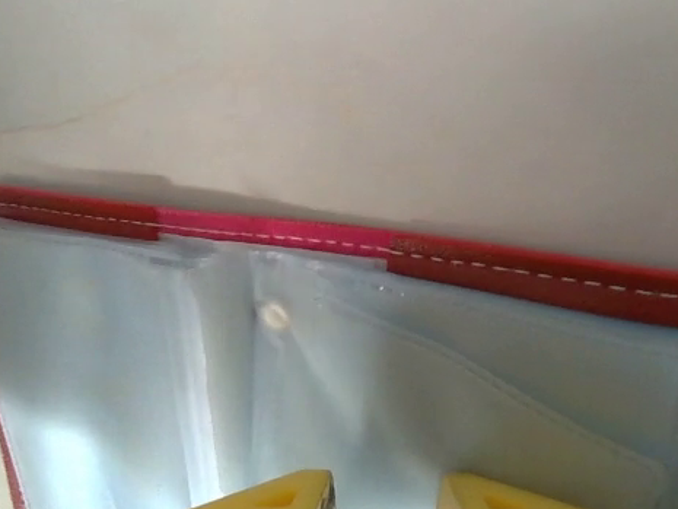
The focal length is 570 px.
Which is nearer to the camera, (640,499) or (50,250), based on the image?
(640,499)

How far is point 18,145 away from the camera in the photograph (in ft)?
0.40

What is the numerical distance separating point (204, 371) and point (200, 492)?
0.095ft

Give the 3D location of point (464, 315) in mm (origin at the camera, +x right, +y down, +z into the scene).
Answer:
(18, 9, 82)

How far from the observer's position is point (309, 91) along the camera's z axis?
87 millimetres

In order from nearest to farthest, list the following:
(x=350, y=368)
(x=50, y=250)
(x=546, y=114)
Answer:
(x=546, y=114) → (x=350, y=368) → (x=50, y=250)

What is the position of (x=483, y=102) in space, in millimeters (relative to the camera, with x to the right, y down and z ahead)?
(19, -20, 76)

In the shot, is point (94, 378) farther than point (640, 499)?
Yes

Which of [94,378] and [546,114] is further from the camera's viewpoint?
[94,378]

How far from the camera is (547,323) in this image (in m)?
0.08

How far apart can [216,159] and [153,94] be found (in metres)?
0.02

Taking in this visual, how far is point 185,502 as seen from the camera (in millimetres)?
118

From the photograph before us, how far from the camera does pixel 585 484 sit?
0.08m

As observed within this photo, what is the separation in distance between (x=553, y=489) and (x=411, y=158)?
0.176 ft

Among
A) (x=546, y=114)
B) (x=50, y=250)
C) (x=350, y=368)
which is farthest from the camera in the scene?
(x=50, y=250)

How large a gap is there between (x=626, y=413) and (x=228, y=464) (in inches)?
2.86

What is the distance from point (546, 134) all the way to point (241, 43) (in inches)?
1.89

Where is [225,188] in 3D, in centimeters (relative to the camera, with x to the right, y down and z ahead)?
(-1.9, -1.1, 9.9)

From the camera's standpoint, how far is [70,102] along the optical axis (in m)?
0.11

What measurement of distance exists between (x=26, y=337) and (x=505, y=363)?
0.10 meters

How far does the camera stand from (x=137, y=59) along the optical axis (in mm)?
101

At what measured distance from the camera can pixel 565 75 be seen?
70 mm

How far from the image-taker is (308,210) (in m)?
0.09
